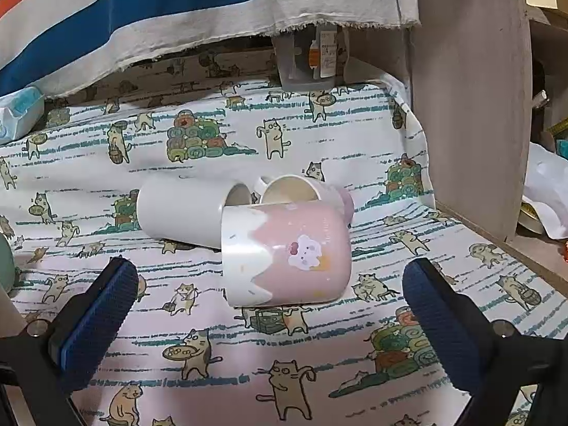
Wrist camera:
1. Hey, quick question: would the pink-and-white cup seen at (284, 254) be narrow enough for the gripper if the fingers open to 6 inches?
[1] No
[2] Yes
2
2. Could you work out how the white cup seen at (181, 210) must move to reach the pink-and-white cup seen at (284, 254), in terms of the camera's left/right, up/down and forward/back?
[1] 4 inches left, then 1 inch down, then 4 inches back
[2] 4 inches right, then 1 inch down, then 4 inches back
2
